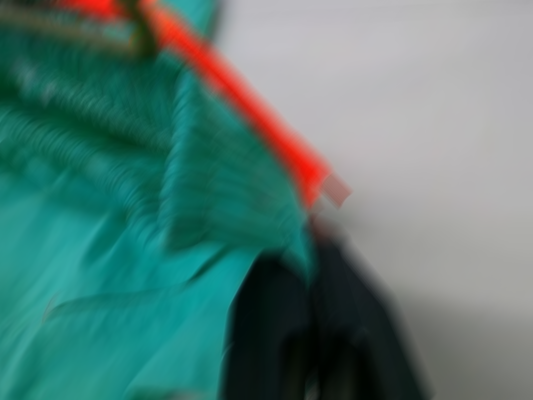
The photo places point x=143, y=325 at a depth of 13 cm.
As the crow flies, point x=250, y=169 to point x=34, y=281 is 16 cm.
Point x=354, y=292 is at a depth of 6 cm.
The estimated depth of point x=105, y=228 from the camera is 16 cm.
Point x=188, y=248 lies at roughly 6 cm from the camera.
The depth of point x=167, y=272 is 14 cm.
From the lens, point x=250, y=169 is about 7 cm away.
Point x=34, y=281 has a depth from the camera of 17 cm.
